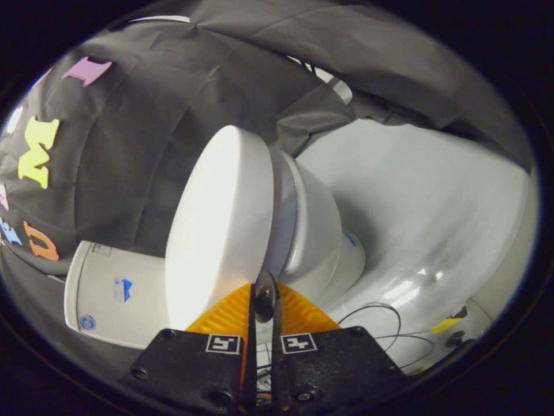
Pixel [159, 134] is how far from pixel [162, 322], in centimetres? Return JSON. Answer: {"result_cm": 82.8}
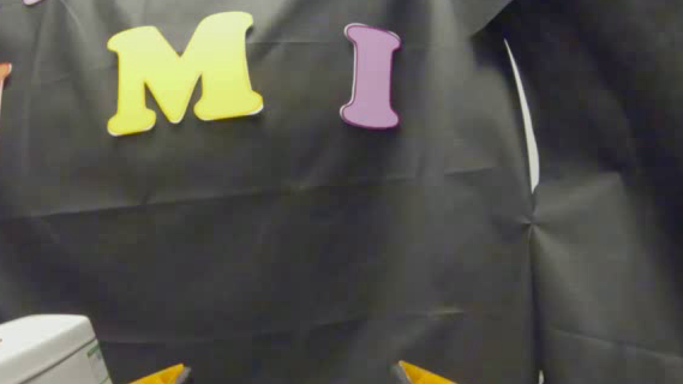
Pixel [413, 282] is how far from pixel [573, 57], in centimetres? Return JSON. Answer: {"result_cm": 74.4}
